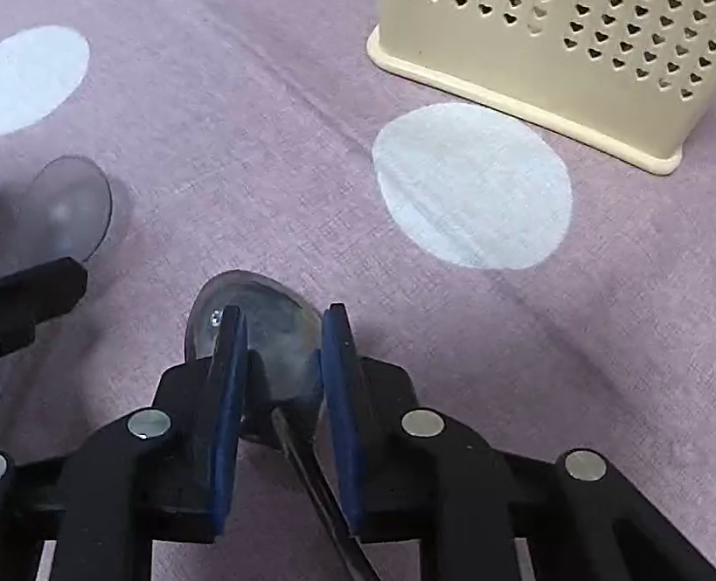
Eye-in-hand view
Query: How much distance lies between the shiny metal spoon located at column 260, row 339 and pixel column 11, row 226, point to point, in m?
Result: around 0.107m
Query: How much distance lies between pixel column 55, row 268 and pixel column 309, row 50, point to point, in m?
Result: around 0.129m
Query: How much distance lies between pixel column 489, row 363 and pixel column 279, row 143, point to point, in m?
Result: around 0.098m
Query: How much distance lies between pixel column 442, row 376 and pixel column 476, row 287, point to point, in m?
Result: around 0.029m
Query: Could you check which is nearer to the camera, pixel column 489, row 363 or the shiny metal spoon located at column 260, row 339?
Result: the shiny metal spoon located at column 260, row 339
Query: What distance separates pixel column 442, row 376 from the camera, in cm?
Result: around 14.5cm
